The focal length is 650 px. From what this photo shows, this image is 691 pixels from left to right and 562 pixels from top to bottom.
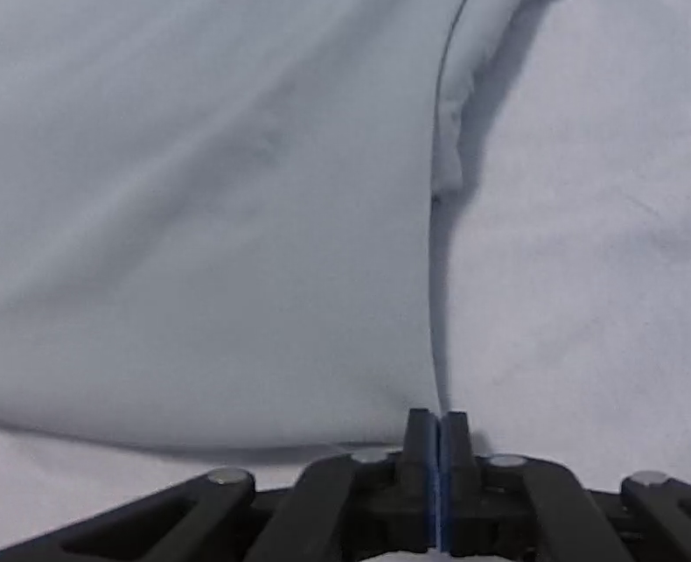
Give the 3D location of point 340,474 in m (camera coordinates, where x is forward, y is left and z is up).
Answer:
(0.095, 0.001, -0.029)

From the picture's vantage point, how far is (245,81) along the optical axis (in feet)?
0.754

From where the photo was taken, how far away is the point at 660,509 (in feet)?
0.244

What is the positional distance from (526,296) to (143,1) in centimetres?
22.4

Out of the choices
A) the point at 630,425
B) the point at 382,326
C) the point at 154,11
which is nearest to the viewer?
the point at 630,425

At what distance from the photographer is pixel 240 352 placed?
0.623 ft

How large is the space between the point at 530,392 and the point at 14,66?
0.912 feet

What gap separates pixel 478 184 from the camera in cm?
19.9

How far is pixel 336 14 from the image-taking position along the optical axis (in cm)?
23.1

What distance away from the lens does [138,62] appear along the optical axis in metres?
0.253

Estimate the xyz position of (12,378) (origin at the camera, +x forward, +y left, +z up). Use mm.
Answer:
(206, 118, -34)

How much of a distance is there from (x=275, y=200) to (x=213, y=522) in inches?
5.57

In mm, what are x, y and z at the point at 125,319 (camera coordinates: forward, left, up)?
(205, 72, -12)

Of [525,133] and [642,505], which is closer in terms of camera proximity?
[642,505]

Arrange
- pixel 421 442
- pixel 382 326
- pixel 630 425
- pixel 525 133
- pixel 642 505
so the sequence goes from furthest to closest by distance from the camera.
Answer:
1. pixel 525 133
2. pixel 382 326
3. pixel 630 425
4. pixel 421 442
5. pixel 642 505

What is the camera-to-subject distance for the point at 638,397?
160 millimetres

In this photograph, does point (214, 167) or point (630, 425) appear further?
point (214, 167)

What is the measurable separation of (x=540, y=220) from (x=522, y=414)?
2.35 inches

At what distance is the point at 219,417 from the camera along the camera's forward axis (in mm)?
174

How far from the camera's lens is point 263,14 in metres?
0.247

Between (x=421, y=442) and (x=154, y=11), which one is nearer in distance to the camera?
(x=421, y=442)

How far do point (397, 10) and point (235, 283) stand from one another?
0.115m
